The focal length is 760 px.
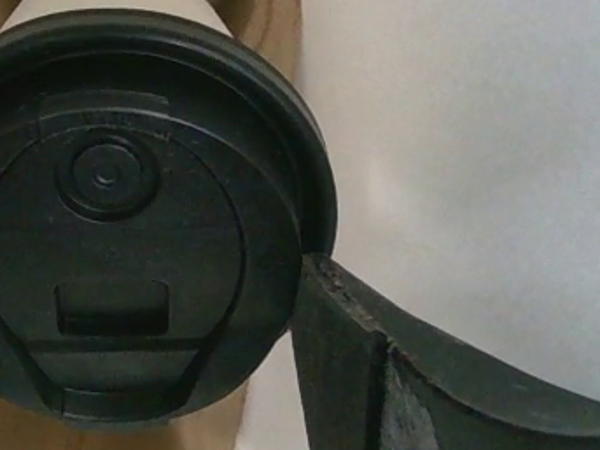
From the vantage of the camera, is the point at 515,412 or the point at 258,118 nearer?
the point at 515,412

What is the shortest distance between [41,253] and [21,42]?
35mm

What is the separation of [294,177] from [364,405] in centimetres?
4.7

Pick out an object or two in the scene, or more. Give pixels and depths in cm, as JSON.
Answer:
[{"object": "takeout coffee cup", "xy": [111, 230], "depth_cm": 12.2}]

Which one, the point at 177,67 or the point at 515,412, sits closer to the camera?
the point at 515,412

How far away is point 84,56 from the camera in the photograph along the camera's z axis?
0.369 ft

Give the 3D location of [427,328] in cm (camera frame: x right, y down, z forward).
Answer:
(1.6, 1.3, 10.5)

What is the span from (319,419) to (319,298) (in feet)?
0.056

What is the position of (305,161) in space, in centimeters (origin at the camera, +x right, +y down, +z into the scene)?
(0.1, -1.1, 12.9)

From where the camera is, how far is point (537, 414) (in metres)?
0.069

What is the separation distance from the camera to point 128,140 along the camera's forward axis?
0.370 feet

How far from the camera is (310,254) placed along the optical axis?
0.436 feet

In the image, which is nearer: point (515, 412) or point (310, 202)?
point (515, 412)

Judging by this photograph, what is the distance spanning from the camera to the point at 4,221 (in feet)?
0.382

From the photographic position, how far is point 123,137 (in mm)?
112

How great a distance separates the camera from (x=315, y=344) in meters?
0.115

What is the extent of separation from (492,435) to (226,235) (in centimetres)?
7.1

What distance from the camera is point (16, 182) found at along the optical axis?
0.112 m
